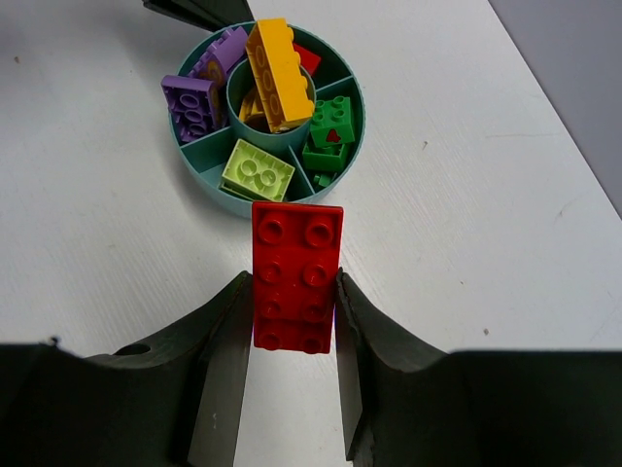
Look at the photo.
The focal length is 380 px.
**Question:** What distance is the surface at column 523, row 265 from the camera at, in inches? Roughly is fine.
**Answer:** The depth is 16 inches.

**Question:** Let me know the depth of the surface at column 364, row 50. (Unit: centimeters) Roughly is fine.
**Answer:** The camera is 41 centimeters from the surface at column 364, row 50.

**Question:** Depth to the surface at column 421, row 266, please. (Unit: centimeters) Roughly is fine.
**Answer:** Looks like 39 centimeters.

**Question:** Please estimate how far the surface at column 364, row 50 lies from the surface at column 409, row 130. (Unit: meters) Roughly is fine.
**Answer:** Around 0.10 meters.

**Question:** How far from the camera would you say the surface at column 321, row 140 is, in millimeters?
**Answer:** About 295 millimeters from the camera.

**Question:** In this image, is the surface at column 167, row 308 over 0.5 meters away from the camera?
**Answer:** no

